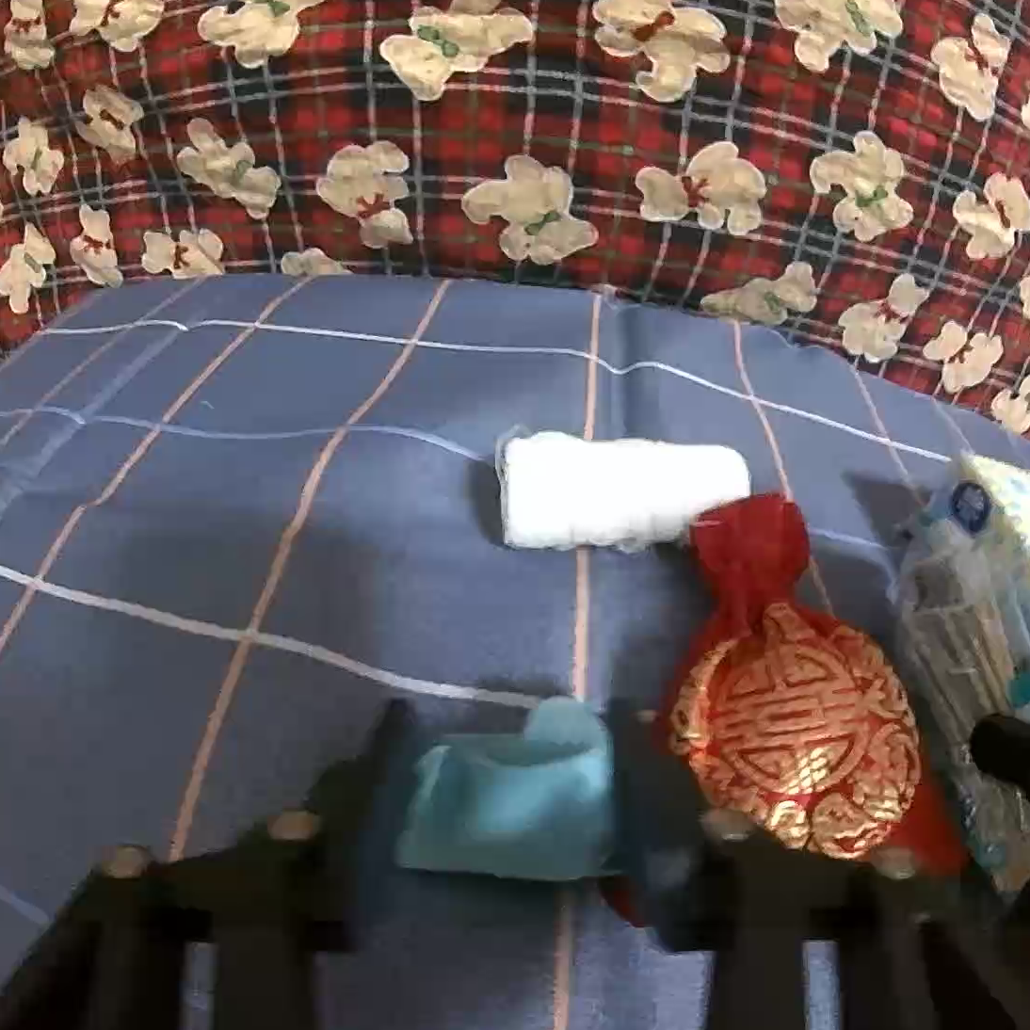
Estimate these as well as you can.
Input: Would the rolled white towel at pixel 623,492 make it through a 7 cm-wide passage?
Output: Yes
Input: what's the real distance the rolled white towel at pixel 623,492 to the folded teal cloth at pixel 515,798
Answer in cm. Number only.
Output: 9.6
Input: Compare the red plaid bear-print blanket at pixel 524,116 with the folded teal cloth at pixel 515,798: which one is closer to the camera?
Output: folded teal cloth
